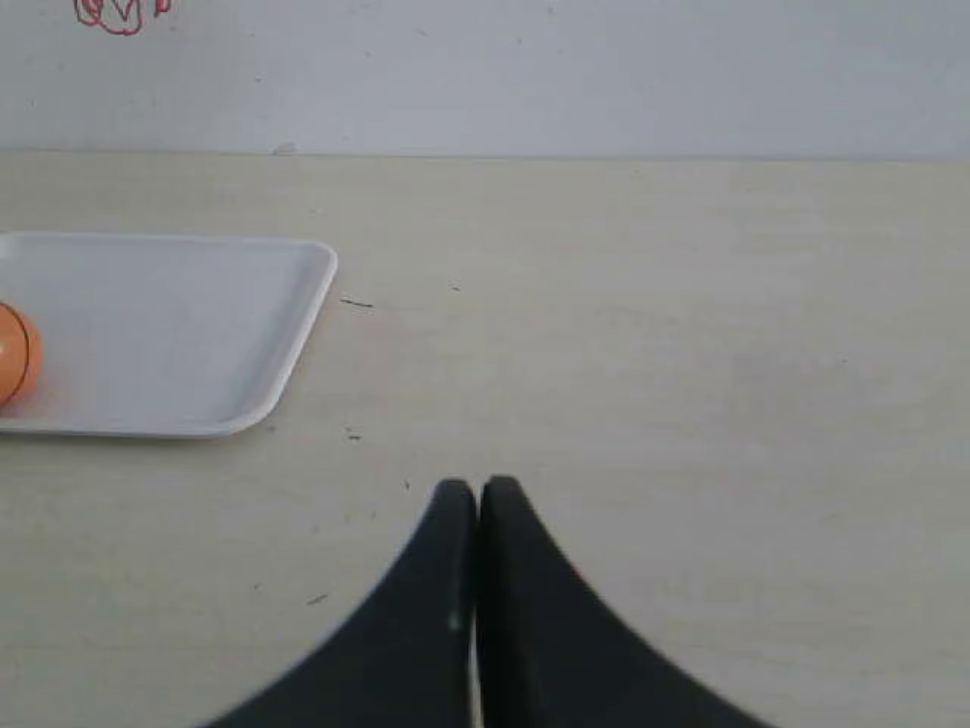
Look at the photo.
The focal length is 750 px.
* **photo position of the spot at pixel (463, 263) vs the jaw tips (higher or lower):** higher
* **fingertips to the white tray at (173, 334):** 15.1 inches
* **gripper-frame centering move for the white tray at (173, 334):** left by 7.2 inches, then down by 3.4 inches
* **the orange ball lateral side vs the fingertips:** left
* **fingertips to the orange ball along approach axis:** 10.9 inches
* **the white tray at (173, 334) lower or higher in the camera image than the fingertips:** higher
